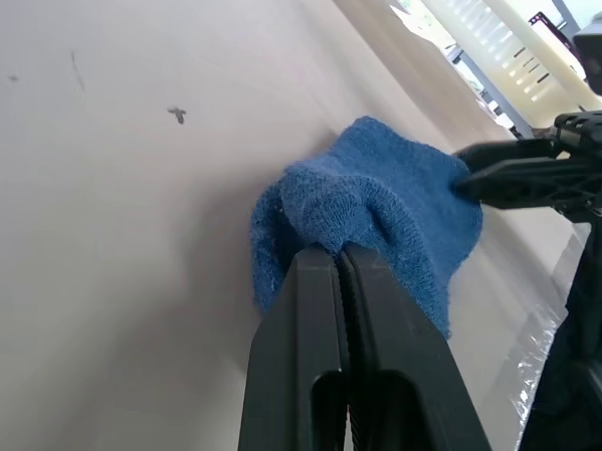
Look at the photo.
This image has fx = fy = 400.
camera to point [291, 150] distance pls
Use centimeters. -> That's 19.1 cm.
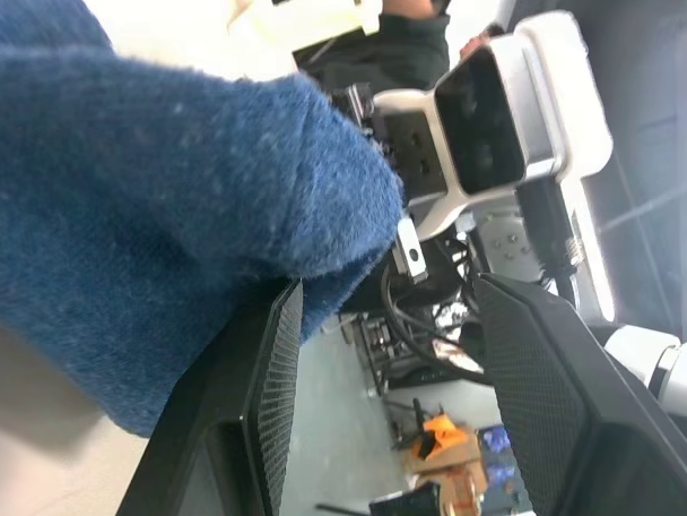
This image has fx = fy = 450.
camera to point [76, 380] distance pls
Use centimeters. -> That's 8.8 cm.
